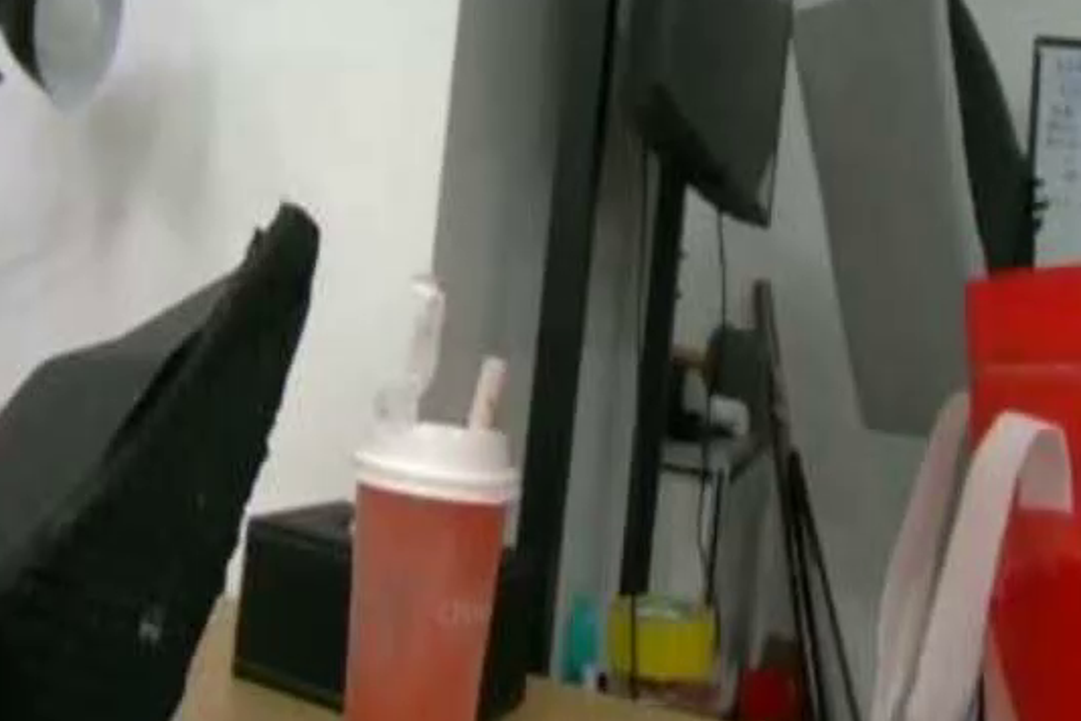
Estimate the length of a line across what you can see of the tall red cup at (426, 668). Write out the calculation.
Actual span ≈ 6.8 cm
Edge pixels: (347, 664), (481, 671)
Apparent span = √((481 − 347)² + (671 − 664)²) = 134 px
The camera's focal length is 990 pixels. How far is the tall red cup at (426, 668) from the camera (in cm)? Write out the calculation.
Depth = focal length × actual span / apparent span = 990 × 6.8 / 134 = 50.2 cm
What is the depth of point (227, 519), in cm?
10.3
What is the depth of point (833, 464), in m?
2.791
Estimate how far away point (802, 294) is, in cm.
282.2
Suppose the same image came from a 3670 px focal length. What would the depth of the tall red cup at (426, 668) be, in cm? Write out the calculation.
Depth = focal length × actual span / apparent span = 3670 × 6.8 / 134 = 186.2 cm
